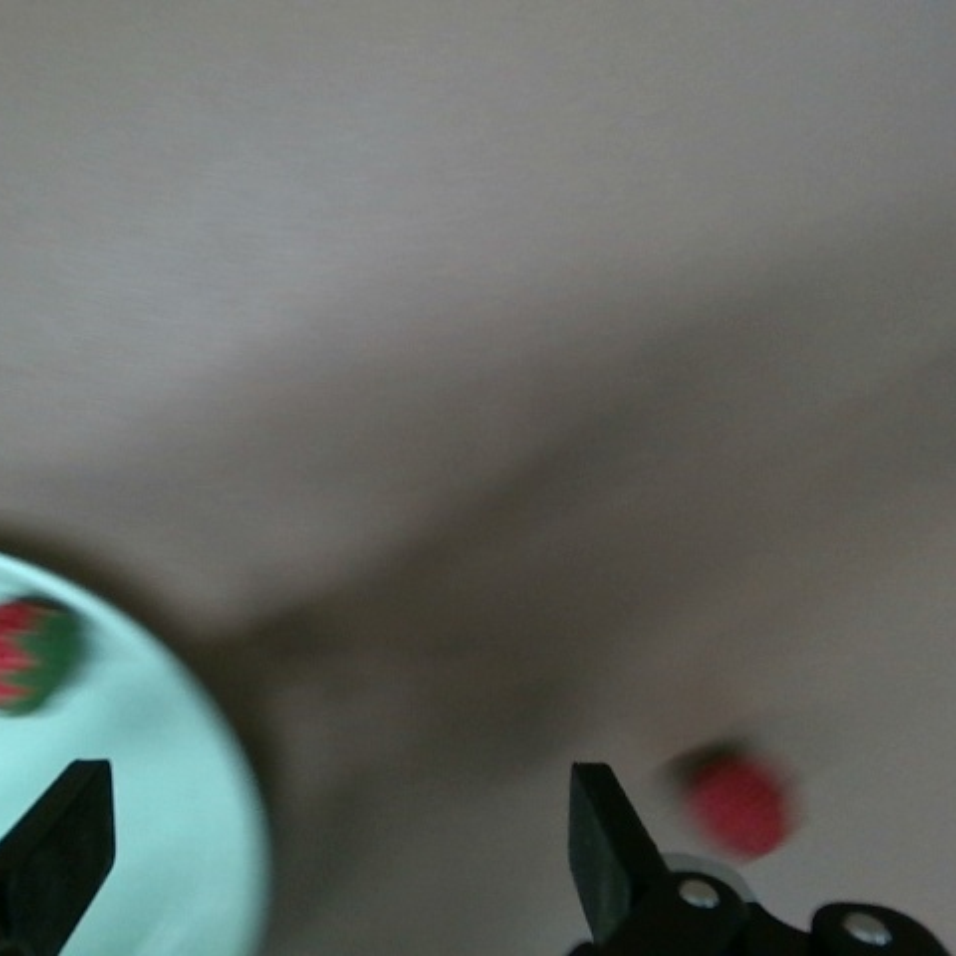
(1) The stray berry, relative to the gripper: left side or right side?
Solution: right
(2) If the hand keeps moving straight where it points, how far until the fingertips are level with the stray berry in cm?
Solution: 7.5 centimetres
